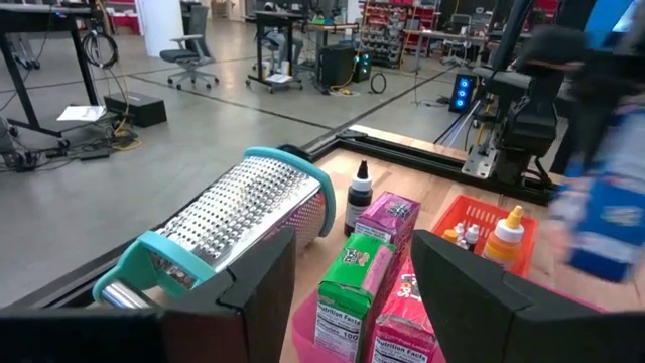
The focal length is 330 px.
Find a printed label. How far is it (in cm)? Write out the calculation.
Location: (337, 338)
Opposite edges: (316, 325), (358, 341)
Size in pixels = sqrt((358 - 316)^2 + (341 - 325)^2) = 45 px
True size: about 3.4 cm
Depth = focal length * true size / size in pixels = 330 * 3.4 / 45 = 24.9 cm
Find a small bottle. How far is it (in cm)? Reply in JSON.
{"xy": [471, 236], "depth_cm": 43.7}
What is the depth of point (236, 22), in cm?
626.4
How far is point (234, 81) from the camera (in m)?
4.758
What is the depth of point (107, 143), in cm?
265.7
